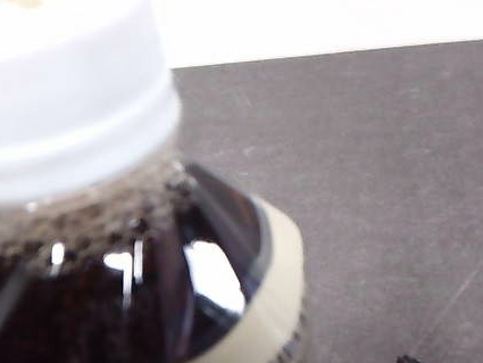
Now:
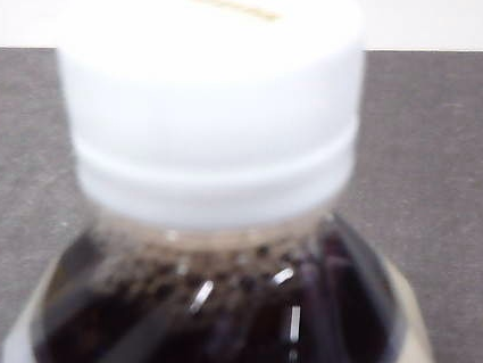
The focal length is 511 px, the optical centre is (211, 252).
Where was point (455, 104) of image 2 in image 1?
[412, 89]
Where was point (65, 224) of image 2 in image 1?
hidden
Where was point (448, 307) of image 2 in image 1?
[409, 257]
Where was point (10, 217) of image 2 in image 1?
hidden
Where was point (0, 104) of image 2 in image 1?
out of view
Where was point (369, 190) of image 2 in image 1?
[336, 169]
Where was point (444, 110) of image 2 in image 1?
[403, 96]
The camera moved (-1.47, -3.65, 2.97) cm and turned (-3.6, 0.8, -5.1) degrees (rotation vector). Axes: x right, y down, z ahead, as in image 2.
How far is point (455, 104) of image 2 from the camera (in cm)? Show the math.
In image 1: (412, 89)
Lens distortion: small
Without the rotation = (412, 89) rotated by (3.6, -0.8, 5.1) degrees = (423, 73)
Parallax in x = 423 - 455 = -32 px
Pixels from centre = 423 - 211 = 212 px
Depth = (focal length * move right - pixels from centre * move ahead) / parallax = (511 * (-1.47) - 212 * 2.97) / (-32) = (-751.17 - 629.64) / (-32) = -1380.81 / (-32) = 43.2 cm
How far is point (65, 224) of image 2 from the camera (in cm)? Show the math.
In image 1: hidden, so can't triangulate
Depth by eye ≈ 36.4 cm
